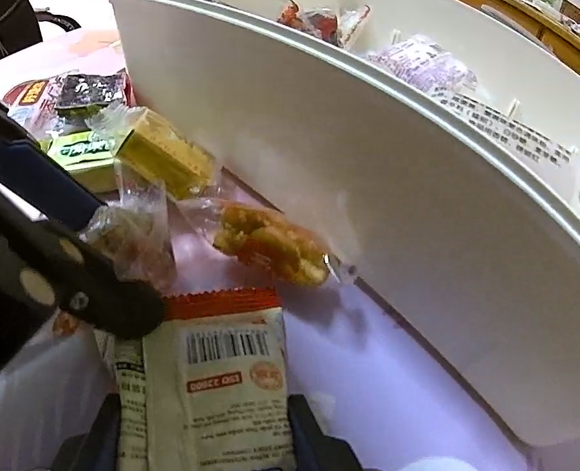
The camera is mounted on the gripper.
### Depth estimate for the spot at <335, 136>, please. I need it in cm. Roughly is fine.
13

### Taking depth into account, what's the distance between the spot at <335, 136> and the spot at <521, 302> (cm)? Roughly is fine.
8

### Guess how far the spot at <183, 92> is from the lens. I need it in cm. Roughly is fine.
18

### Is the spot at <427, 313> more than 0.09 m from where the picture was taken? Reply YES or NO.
YES.

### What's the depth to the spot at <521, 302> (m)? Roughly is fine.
0.11

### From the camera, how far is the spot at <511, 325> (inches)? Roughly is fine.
4

